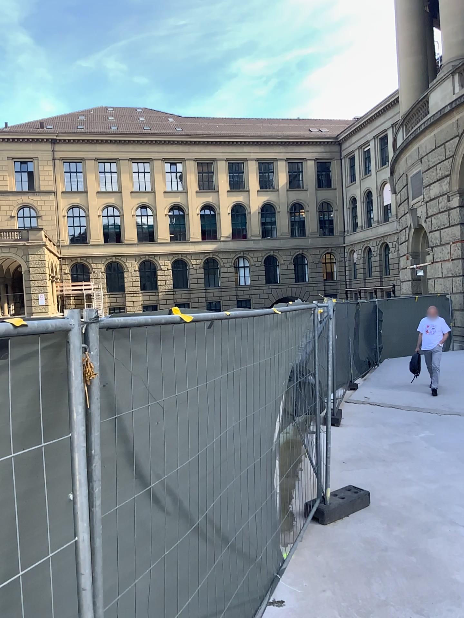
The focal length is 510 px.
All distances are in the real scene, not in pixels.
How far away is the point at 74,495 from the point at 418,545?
11.5 feet

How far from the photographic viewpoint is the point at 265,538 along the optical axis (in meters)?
3.59

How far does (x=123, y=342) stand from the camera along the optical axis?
182 cm

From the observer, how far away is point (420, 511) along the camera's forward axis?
458 cm

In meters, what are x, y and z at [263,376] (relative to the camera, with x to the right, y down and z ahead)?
(0.24, 0.55, 3.82)

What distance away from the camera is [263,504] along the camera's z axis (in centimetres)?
370

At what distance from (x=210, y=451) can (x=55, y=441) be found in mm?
1573

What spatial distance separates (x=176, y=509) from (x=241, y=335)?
1.02 metres

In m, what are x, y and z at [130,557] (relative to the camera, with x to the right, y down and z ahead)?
(-0.34, 0.86, 1.73)

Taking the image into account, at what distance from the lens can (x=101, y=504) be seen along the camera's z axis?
195 centimetres

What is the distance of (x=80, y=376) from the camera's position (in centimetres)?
151

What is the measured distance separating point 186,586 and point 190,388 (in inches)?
40.3

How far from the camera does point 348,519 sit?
4527mm

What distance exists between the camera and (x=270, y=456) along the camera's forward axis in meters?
4.05

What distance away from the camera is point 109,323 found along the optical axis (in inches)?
65.9

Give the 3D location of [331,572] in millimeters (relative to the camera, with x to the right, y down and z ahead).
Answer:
(723, 1951, 3711)

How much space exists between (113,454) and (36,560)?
17.3 inches
